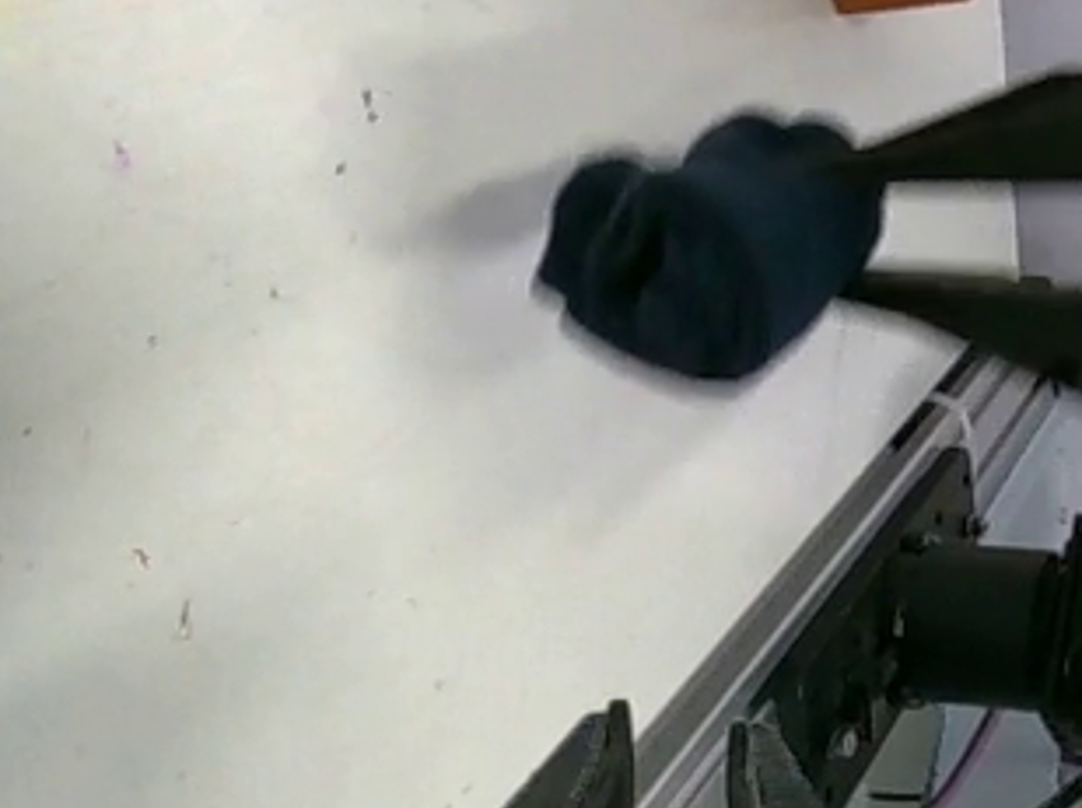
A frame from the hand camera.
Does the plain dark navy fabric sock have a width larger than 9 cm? No
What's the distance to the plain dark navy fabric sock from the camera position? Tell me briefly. The plain dark navy fabric sock has a depth from the camera of 22 cm.
